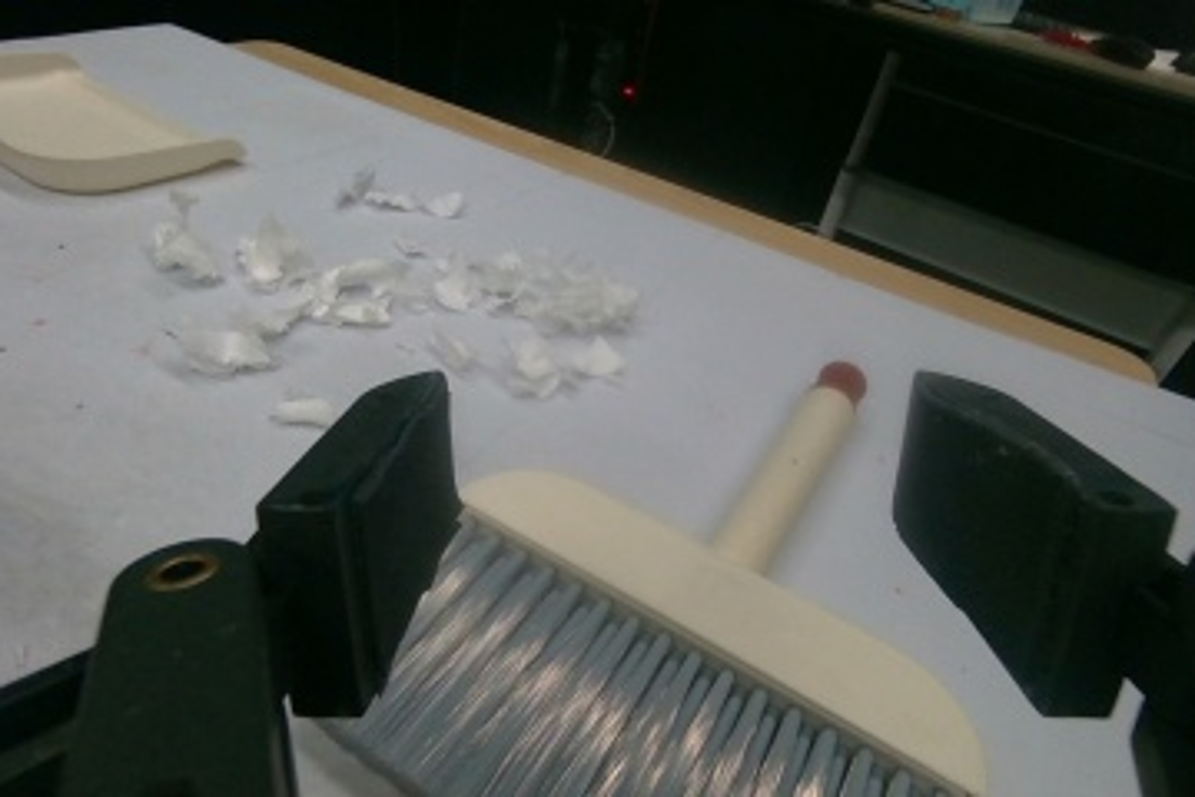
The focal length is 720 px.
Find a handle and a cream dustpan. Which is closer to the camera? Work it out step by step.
Handle: at (785, 483), depth: about 28.0 cm
Cream dustpan: at (18, 111), depth: about 42.2 cm
Compare the depths: 28.0 < 42.2
Closer to the camera: handle
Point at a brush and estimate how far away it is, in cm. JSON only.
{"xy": [619, 669], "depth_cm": 19.7}
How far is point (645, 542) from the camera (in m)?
0.233
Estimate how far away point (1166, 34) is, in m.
1.280
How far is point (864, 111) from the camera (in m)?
1.559
